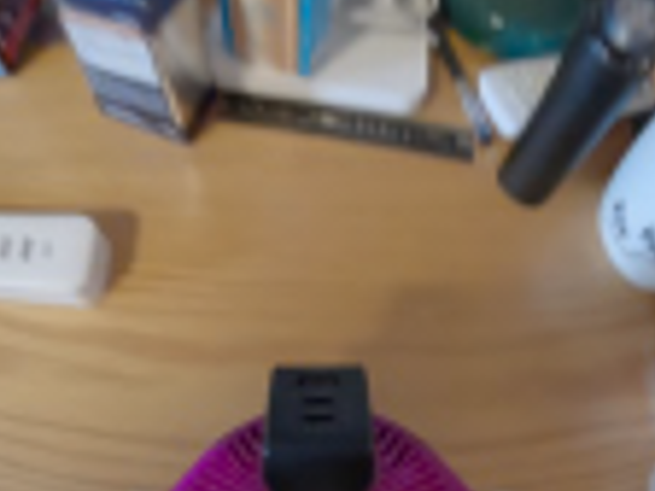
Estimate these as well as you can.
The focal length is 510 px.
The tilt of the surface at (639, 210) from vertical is 3 deg.
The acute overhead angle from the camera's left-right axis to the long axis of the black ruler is 7 deg.
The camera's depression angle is 67 deg.
